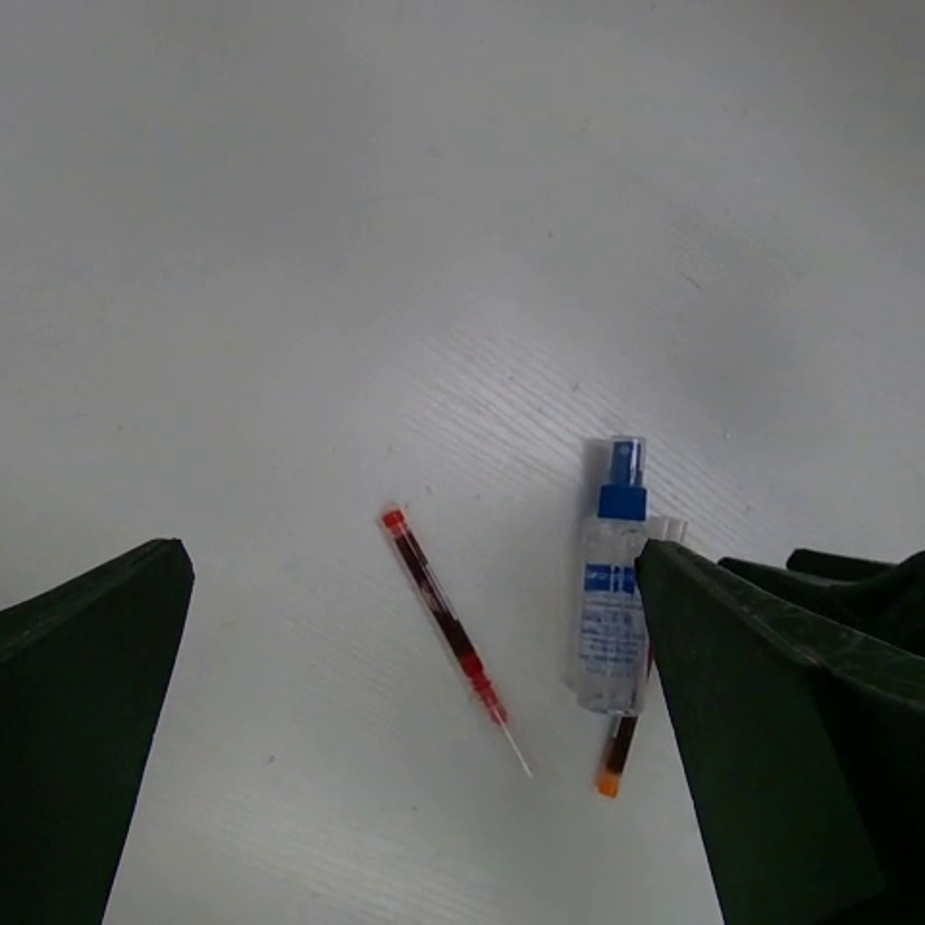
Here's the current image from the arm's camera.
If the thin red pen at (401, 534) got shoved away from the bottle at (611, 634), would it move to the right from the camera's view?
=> no
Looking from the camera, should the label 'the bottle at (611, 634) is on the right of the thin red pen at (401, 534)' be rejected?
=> no
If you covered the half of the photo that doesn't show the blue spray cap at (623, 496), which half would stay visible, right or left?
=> right
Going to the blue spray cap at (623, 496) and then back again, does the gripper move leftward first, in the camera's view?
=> no
